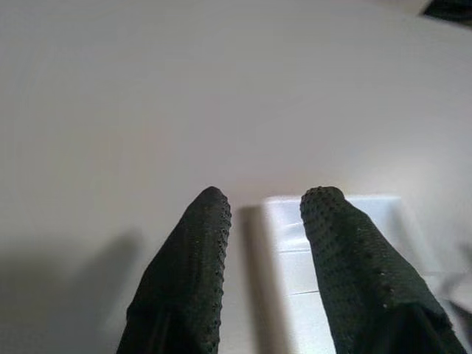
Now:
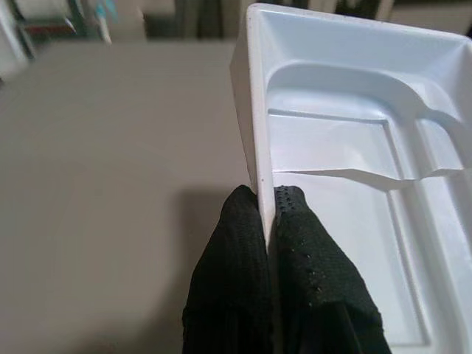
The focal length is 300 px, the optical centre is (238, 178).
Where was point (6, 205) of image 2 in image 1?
out of view
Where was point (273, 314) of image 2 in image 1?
on the gripper
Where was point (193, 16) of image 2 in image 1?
out of view
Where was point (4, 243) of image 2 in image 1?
out of view
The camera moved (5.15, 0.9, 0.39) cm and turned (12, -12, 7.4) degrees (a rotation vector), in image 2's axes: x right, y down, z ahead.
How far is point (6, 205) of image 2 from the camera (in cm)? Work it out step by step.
Same point in image 1: out of view, so can't triangulate
Depth by eye ≈ 23.1 cm
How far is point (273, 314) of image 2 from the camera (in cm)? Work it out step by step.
Same point in image 1: it moves with the camera, so can't triangulate
Depth by eye ≈ 6.3 cm
